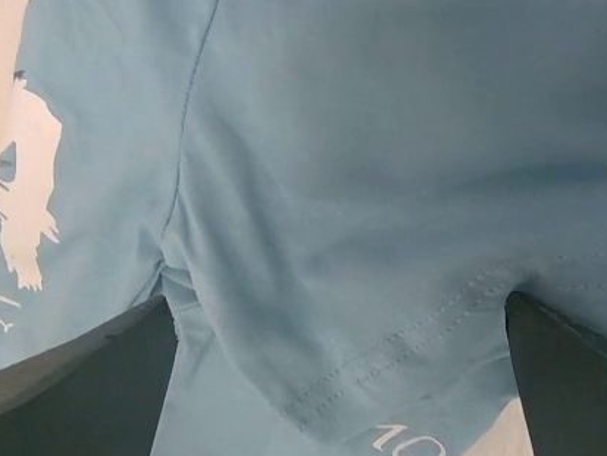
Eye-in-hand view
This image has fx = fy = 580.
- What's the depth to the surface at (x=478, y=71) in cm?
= 14.1
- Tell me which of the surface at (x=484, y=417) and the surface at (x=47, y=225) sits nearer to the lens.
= surface at (x=484, y=417)
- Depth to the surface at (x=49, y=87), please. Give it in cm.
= 25.2
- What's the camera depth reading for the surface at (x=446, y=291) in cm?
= 15.6
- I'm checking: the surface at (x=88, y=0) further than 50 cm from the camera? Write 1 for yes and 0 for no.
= 0
